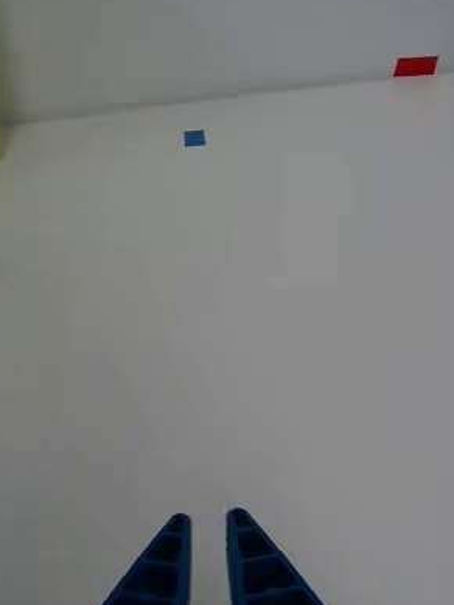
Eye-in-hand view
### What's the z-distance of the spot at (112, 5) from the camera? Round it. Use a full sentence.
From where the picture was taken, the spot at (112, 5) is about 24 in away.

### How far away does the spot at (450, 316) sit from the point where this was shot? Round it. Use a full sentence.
Along the camera's viewing axis, the spot at (450, 316) is 13 in out.

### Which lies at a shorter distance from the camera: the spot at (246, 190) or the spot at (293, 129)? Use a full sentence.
Comparing how far the spot at (246, 190) and the spot at (293, 129) are from the camera, the nearer is the spot at (246, 190).

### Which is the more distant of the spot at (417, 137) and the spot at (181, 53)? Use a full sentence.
Between the spot at (417, 137) and the spot at (181, 53), the one lying at greater depth is the spot at (181, 53).

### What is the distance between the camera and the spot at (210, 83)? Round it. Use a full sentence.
The spot at (210, 83) sits 26 in from the camera.

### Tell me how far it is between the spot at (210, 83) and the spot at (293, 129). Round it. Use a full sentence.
The spot at (210, 83) and the spot at (293, 129) are 5 in apart.

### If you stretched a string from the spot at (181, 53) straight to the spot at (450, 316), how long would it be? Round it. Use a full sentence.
From the spot at (181, 53) to the spot at (450, 316) it is 17 in.

